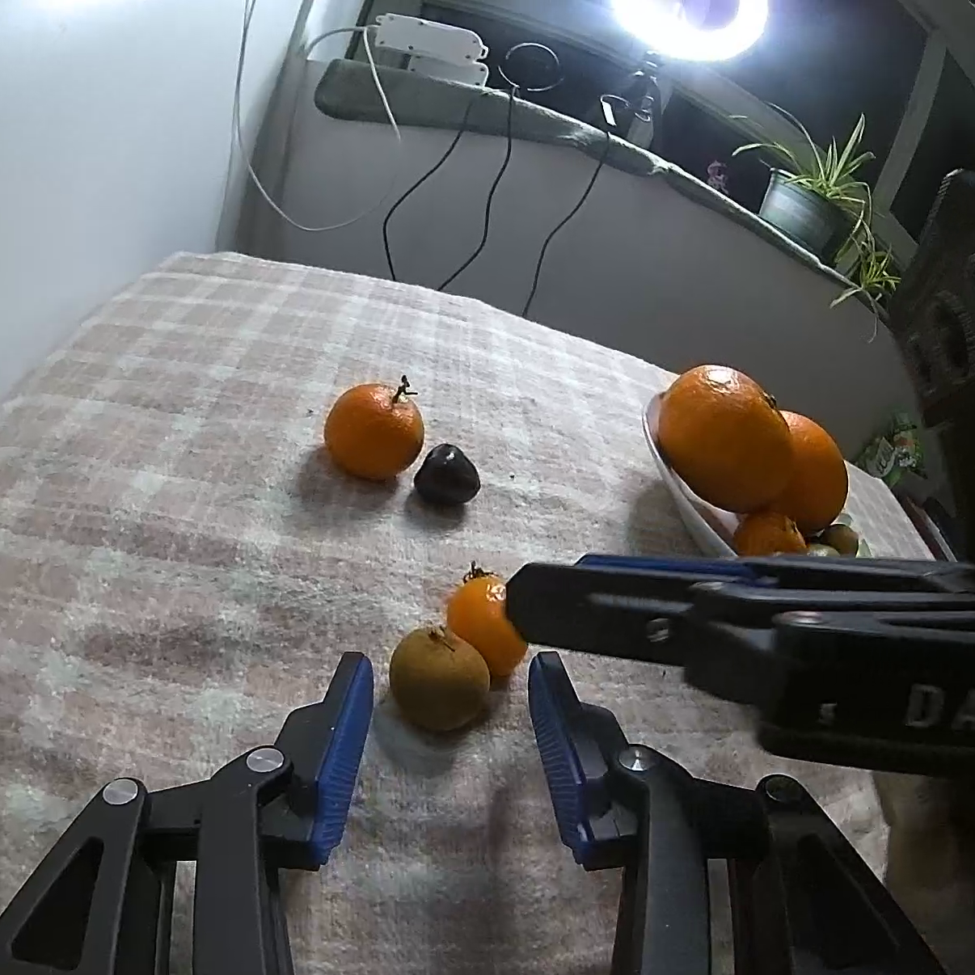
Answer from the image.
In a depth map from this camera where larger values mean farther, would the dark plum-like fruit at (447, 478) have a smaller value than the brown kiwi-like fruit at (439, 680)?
No
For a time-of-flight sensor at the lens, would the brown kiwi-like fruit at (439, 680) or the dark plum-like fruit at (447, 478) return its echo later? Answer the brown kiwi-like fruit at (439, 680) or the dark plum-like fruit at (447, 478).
The dark plum-like fruit
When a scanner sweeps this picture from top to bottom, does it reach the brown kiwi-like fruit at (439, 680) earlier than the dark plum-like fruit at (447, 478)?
No
